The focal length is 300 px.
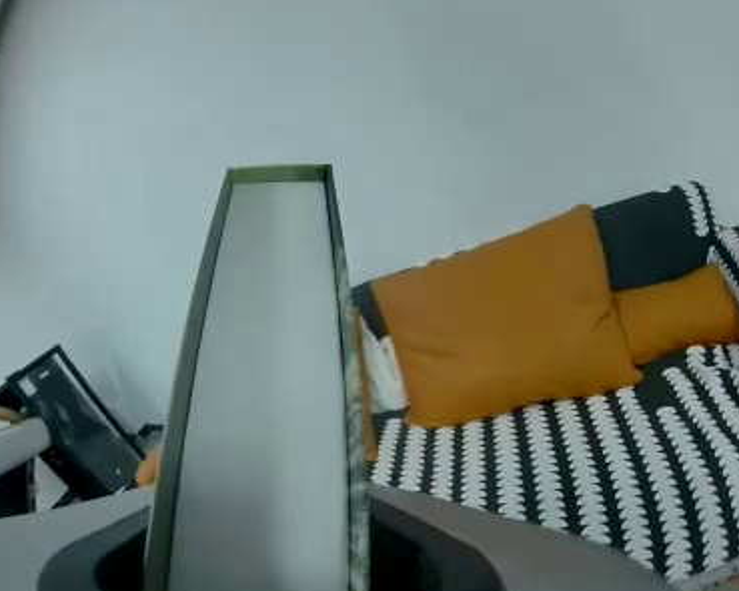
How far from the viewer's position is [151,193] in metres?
0.925

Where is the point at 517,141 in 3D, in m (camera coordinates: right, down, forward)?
(0.361, -0.358, 0.700)

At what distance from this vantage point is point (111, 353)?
1487 millimetres

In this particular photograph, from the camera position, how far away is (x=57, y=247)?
45.79 inches

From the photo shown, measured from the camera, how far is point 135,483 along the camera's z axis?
1.284 m

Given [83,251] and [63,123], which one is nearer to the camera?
[63,123]

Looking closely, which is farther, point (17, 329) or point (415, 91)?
point (17, 329)

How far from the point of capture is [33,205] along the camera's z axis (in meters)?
1.055

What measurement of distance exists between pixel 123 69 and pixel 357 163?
918 mm

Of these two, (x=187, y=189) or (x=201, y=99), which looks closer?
(x=201, y=99)

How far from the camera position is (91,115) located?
80.2cm

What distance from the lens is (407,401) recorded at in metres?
0.763

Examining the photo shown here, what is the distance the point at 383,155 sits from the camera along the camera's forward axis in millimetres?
772

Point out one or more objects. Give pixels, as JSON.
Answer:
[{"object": "seat", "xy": [565, 441]}, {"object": "book", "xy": [257, 479]}]

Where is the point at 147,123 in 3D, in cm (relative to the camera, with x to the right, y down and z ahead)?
(-71.6, -64.0, 80.4)

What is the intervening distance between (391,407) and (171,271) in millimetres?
998

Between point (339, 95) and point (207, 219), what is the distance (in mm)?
584

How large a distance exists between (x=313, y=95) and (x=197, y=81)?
381mm
